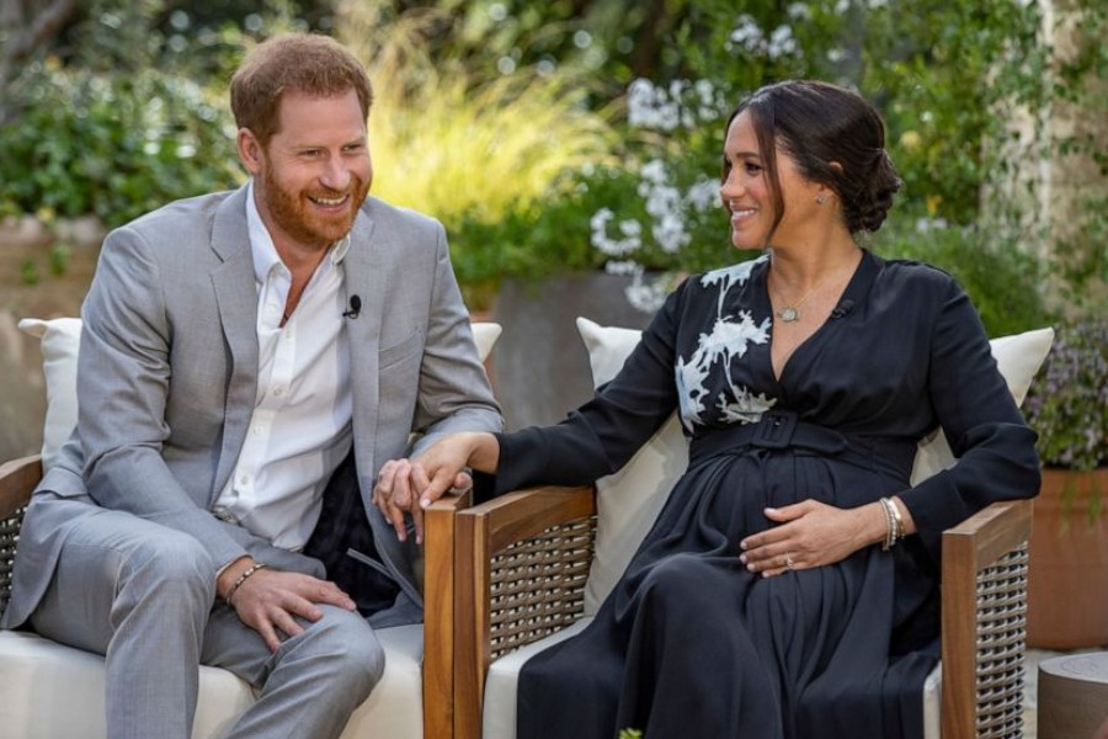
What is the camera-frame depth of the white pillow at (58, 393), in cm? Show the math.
Edges: (41, 319), (45, 470)
True size parallel to the image plane ≈ 29.8 cm
Apparent size = sqrt((45 - 41)^2 + (470 - 319)^2) = 151 px
Focal length ≈ 3270 px
Distance from the camera = focal length * true size / apparent size = 3270 * 29.8 / 151 = 645.3 cm
